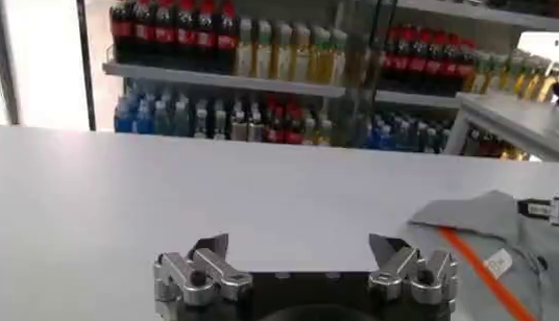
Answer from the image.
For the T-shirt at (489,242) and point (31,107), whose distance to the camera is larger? point (31,107)
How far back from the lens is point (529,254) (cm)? 40
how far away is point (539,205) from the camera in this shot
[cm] 36
